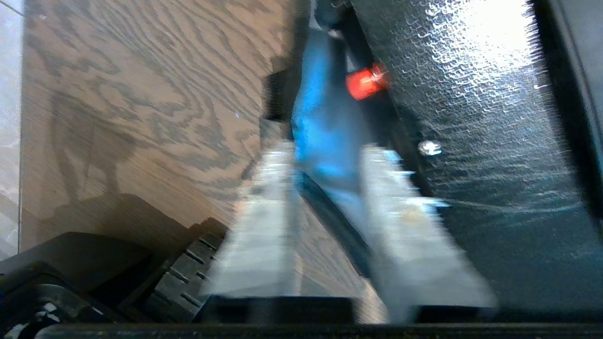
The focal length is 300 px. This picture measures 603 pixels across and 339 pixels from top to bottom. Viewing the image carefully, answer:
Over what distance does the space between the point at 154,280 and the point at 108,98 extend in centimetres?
24.7

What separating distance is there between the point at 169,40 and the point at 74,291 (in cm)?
26.8

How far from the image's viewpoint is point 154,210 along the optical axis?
1.472 ft

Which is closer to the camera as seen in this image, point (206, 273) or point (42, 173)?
point (206, 273)

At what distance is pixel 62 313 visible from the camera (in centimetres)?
25.8

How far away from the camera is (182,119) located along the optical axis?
37.4 centimetres

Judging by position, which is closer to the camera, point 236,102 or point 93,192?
point 236,102

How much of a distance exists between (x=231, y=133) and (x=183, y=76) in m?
0.085

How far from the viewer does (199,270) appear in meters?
0.331

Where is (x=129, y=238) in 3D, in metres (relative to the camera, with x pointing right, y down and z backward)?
(-0.280, 0.107, -0.489)

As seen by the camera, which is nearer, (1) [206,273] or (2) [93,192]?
(1) [206,273]

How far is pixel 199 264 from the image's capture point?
33.6 cm

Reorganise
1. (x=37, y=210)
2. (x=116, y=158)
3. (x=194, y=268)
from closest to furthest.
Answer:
(x=194, y=268) → (x=116, y=158) → (x=37, y=210)

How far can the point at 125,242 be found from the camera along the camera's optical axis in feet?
1.583

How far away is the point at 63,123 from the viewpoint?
0.441 m

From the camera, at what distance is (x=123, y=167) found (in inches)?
17.19

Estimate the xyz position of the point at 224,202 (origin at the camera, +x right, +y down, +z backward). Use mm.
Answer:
(-105, 41, -402)

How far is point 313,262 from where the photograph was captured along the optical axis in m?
0.392

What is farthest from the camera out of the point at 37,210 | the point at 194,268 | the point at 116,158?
the point at 37,210

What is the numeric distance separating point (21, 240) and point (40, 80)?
1.212 feet

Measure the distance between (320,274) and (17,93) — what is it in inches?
20.04

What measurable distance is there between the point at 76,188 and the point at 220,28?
0.369 m

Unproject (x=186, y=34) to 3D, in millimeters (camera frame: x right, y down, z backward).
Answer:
(-128, -150, -332)
